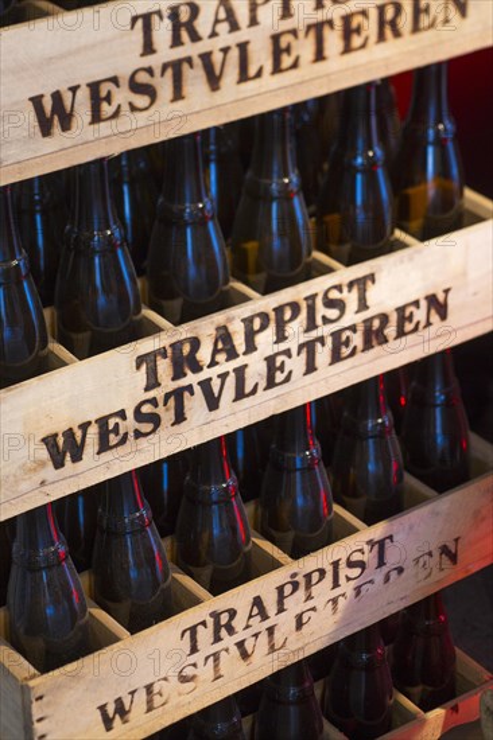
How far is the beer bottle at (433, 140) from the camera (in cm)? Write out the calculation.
Opposite edges: (420, 68), (433, 237)
Physical size ≈ 13.5 cm
Size in the image = √((433 − 420)² + (237 − 68)²) = 169 px
Focal length ≈ 2200 px
Distance from the camera = focal length × physical size ÷ size in the image = 2200 × 13.5 ÷ 169 = 175.7 cm
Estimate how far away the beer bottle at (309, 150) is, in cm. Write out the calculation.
Opposite edges: (307, 101), (310, 214)
Physical size ≈ 9.3 cm
Size in the image = √((310 − 307)² + (214 − 101)²) = 113 px
Distance from the camera = focal length × physical size ÷ size in the image = 2200 × 9.3 ÷ 113 = 181.1 cm
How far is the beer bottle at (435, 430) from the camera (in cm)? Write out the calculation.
Opposite edges: (427, 357), (441, 492)
Physical size ≈ 11.3 cm
Size in the image = √((441 − 427)² + (492 − 357)²) = 136 px
Distance from the camera = focal length × physical size ÷ size in the image = 2200 × 11.3 ÷ 136 = 182.8 cm
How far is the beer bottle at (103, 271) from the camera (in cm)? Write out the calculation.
Opposite edges: (90, 162), (102, 352)
Physical size ≈ 13.8 cm
Size in the image = √((102 − 90)² + (352 − 162)²) = 190 px
Distance from the camera = focal length × physical size ÷ size in the image = 2200 × 13.8 ÷ 190 = 159.8 cm
